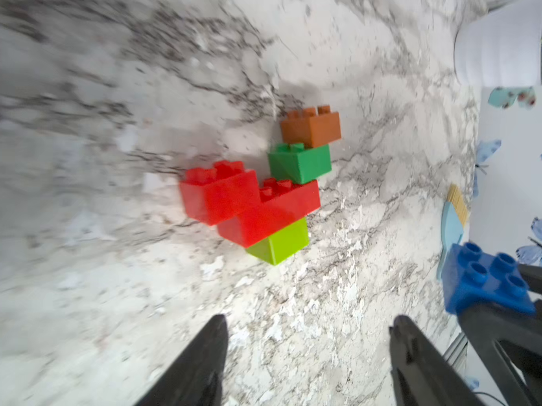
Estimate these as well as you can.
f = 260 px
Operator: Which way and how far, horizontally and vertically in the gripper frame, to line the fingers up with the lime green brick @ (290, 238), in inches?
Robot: It's 0.4 inches to the left and 0.8 inches down.
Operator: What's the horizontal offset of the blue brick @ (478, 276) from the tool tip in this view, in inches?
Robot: Around 3.0 inches to the right.
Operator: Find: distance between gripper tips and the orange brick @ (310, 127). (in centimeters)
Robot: 11.2 centimeters in a straight line.
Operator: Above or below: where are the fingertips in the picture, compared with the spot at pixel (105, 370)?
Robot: In the picture, the fingertips are above the spot at pixel (105, 370).
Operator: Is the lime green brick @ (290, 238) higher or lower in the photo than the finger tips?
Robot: The lime green brick @ (290, 238) is higher in the photo.
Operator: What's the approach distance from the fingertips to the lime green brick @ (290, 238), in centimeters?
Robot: Close to 7.1 centimeters.
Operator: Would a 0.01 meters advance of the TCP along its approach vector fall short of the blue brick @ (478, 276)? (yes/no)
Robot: Yes
